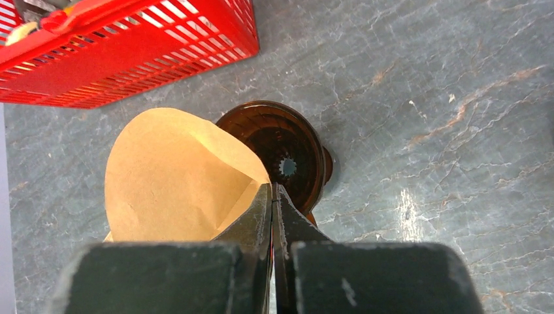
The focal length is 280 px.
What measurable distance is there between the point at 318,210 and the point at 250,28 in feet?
0.933

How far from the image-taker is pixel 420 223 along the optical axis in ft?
1.208

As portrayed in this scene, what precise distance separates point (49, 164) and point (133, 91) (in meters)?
0.294

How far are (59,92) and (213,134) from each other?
43.1cm

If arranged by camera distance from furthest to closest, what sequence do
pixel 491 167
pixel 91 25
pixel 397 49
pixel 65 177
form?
pixel 65 177, pixel 397 49, pixel 491 167, pixel 91 25

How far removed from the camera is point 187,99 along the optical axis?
1.629ft

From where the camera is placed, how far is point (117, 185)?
0.149 metres

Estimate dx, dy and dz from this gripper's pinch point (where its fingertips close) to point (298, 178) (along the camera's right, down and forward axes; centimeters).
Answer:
(2.5, 0.4, 13.7)

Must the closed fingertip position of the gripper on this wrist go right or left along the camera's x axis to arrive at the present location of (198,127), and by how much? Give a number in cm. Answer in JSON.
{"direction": "left", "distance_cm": 3.8}

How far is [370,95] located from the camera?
0.395 meters

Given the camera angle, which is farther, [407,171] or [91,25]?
[407,171]

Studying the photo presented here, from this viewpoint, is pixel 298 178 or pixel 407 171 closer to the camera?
pixel 298 178

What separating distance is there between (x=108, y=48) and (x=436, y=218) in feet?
1.504

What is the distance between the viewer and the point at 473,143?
352 millimetres

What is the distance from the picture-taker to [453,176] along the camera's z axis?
358mm

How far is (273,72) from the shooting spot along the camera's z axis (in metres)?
0.445

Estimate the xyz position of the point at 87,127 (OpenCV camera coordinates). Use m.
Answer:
(-0.389, -0.061, 0.576)

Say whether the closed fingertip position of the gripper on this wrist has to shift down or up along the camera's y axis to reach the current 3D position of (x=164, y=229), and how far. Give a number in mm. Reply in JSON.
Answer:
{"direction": "down", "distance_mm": 23}

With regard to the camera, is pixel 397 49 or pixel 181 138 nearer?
pixel 181 138

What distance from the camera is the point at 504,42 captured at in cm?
34.5

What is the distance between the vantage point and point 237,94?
0.464 meters

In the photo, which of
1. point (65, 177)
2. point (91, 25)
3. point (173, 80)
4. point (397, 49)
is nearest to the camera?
point (91, 25)

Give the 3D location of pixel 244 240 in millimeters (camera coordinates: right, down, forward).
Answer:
(-9, 23, 79)

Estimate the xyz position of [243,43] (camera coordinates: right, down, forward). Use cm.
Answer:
(-4.6, -16.0, 39.5)

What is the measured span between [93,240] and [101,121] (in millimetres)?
239

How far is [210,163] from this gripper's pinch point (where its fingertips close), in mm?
39

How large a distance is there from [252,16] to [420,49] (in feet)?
0.816
